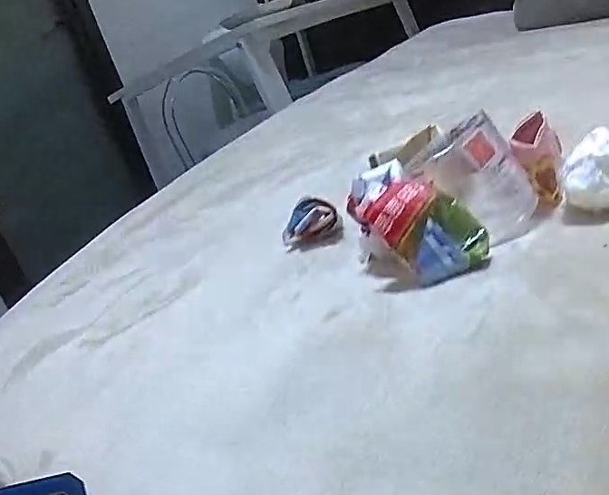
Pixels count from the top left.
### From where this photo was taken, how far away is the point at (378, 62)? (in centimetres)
146.6 cm

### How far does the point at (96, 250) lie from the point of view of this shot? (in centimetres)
74.1 cm

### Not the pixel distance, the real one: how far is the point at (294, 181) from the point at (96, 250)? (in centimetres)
30.7 cm

